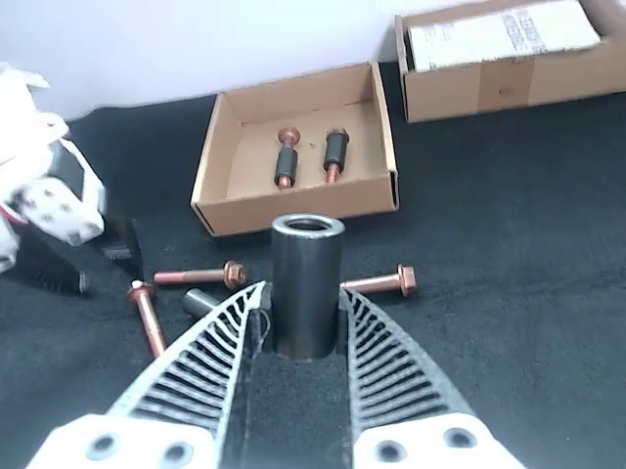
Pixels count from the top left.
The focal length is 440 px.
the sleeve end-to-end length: 4.2 cm
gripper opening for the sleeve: 1.8 cm
